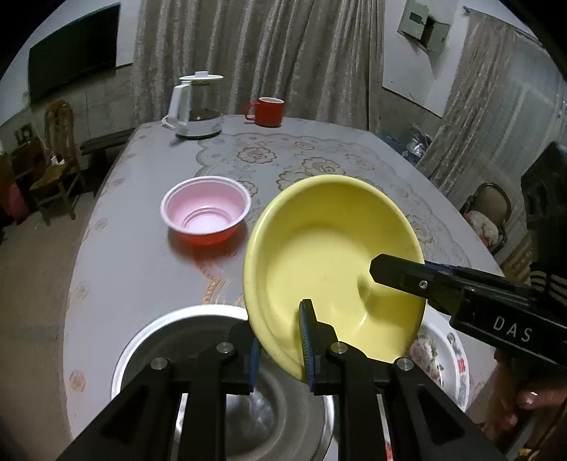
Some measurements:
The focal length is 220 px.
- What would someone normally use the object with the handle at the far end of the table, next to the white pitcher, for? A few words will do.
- Drinking hot beverages
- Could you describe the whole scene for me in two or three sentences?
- A gripper with black fingers holds a yellow bowl above a long table with a floral pattern. Also on the table are a metal basin, a pink bowl, a flowered plate, a red mug and a white-handled pitcher. Behind it are grey curtains, a wooden chair and a dark screen on the wall.
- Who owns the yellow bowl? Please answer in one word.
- Unknown
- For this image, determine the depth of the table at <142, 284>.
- 22.4 centimetres
